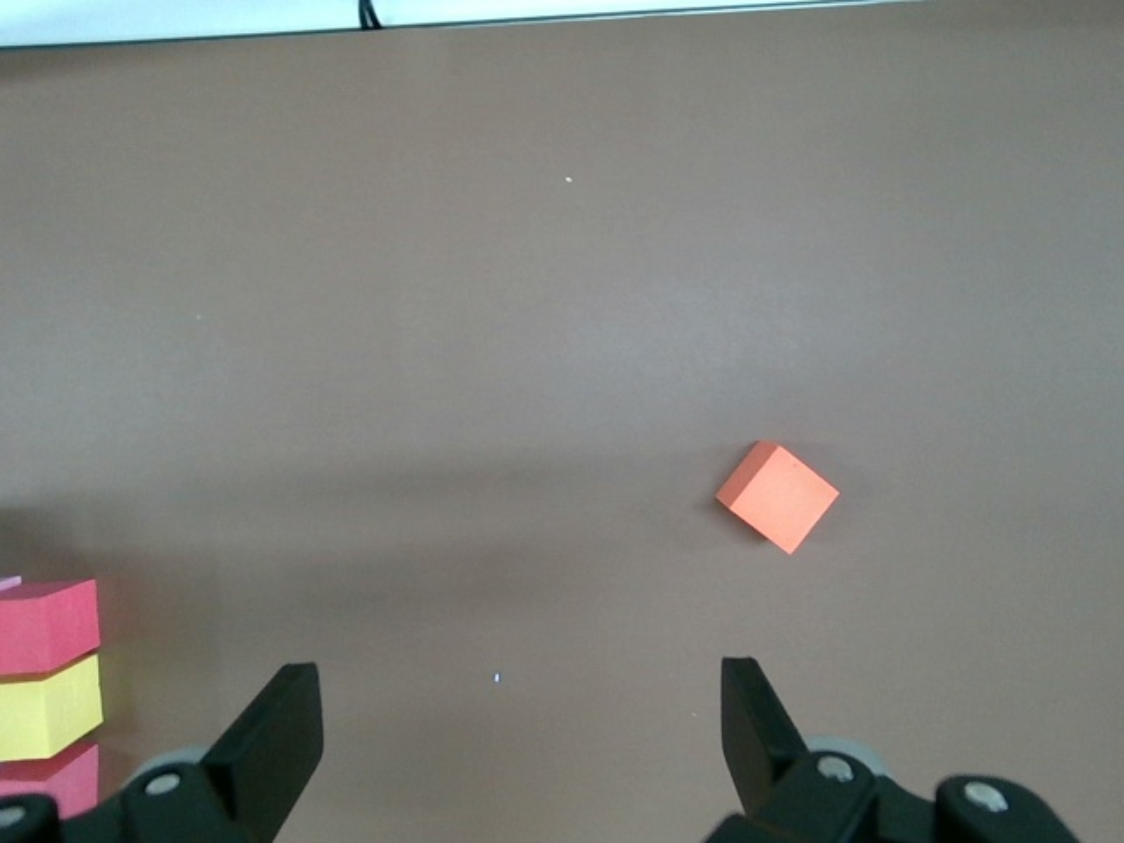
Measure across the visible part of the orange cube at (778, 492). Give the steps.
Actual size ≈ 6.0 cm
Edges: (752, 525), (802, 463)
Size in pixels = sqrt((802 - 752)^2 + (525 - 463)^2) = 80 px
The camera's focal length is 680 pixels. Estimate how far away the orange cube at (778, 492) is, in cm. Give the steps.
Distance = focal length * actual size / size in pixels = 680 * 6.0 / 80 = 51.0 cm
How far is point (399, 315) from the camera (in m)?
0.58
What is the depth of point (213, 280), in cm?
58.2
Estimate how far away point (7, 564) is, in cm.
59.7
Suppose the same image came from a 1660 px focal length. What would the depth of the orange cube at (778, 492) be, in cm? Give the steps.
Distance = focal length * actual size / size in pixels = 1660 * 6.0 / 80 = 124.5 cm
